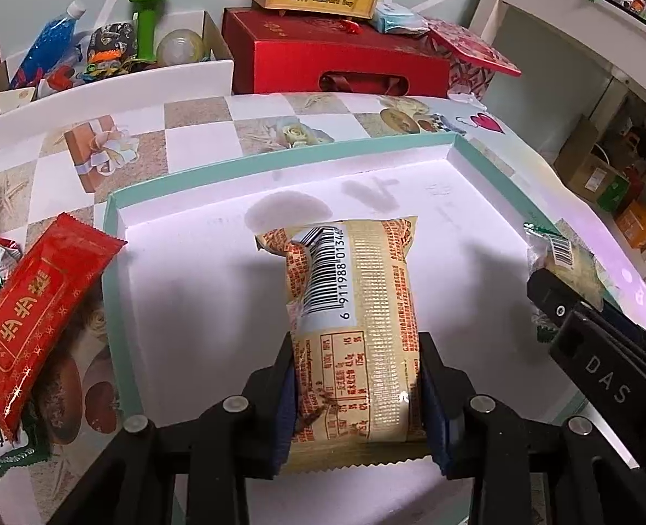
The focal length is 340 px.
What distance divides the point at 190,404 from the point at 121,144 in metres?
0.21

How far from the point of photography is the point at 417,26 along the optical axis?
0.47 meters

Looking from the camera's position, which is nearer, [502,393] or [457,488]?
[457,488]

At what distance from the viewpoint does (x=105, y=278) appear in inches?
5.63

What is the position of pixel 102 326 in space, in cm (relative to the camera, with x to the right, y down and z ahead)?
(-12.4, 3.6, 15.6)

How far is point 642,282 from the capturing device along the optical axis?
0.25 m

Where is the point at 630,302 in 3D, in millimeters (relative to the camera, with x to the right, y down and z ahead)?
(304, 43, 228)

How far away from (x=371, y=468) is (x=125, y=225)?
20.1 cm

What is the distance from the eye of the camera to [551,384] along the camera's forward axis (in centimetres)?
16.8

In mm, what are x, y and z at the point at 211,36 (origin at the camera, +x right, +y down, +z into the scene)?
(-176, -336, 404)

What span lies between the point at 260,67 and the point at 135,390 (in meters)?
0.37

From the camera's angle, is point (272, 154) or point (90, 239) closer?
point (90, 239)

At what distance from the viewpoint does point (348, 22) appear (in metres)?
0.42

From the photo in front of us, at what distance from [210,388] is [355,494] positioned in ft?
0.28

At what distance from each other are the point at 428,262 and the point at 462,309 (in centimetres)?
4.0

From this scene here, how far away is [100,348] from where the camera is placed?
0.15 meters

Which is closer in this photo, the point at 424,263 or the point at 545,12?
the point at 424,263

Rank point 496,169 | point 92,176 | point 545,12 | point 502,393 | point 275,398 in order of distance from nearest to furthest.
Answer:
point 275,398 → point 502,393 → point 92,176 → point 496,169 → point 545,12

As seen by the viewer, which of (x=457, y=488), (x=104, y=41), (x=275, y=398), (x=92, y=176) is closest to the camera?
(x=275, y=398)

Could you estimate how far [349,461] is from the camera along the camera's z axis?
0.286 feet

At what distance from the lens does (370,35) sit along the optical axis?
44.8cm

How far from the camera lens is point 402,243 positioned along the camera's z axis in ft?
0.38

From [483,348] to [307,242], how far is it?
0.13m
